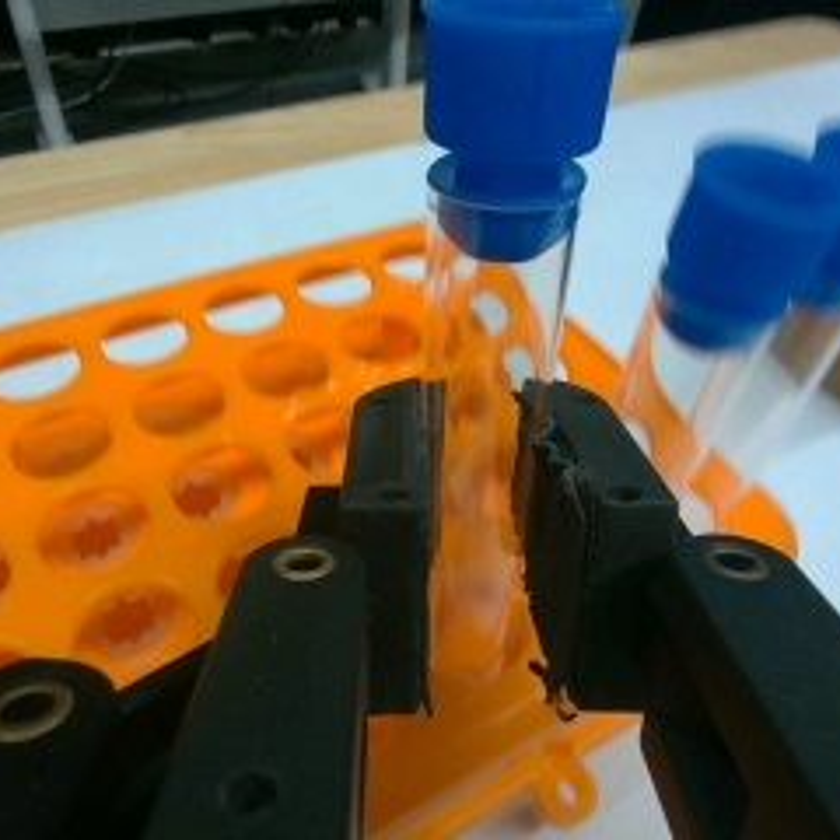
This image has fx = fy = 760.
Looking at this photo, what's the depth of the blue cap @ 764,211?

Looks like 0.072m.

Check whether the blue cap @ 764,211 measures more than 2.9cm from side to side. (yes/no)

no

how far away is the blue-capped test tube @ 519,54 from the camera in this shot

The depth is 0.054m.

